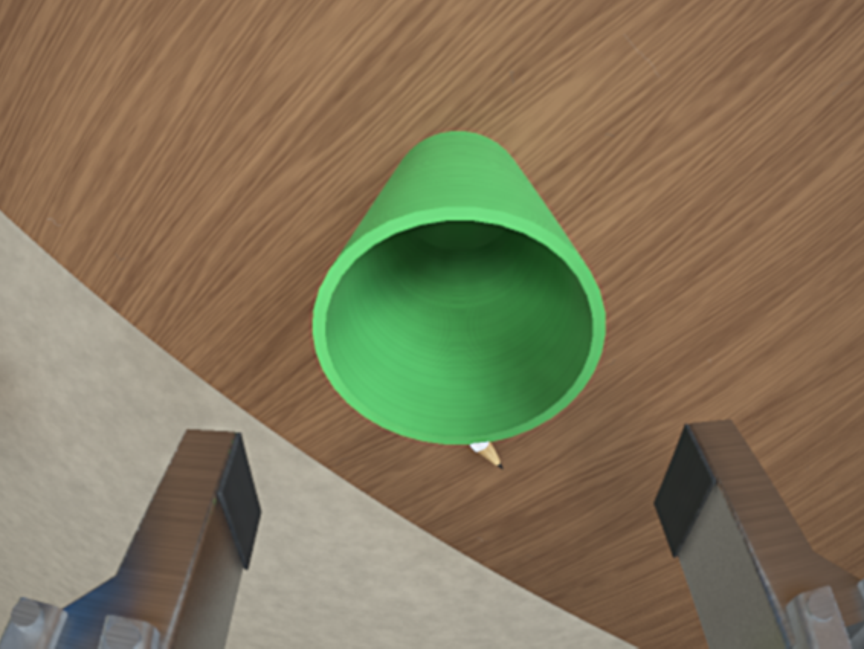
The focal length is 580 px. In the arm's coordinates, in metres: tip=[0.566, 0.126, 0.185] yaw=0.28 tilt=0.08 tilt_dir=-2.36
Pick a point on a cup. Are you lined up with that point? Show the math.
Cup: at (458, 301)
Where the gripper would land: (462, 190)
Gap right in the image ≈ -0.001 m
Gap up in the image ≈ -0.029 m
Image right, in the arm's axes = (cos(yaw), sin(yaw)) = (cos(0.28), sin(0.28)) = (0.961, 0.276)
Image up, in the arm's axes = (-sin(yaw), cos(yaw)) = (-0.276, 0.961)
Move = gap right × image right + gap up × image up = -0.001 × (0.961, 0.276) + (-0.029) × (-0.276, 0.961) = (0.007, -0.028) m
New position = tip + move = (0.566, 0.126) + (0.007, -0.028) = (0.573, 0.098) m
Length of the move = √(0.007² + (-0.028)²) = 0.029 m
Lined up (within 0.02 m)? 0.029 ≥ 0.02, so no
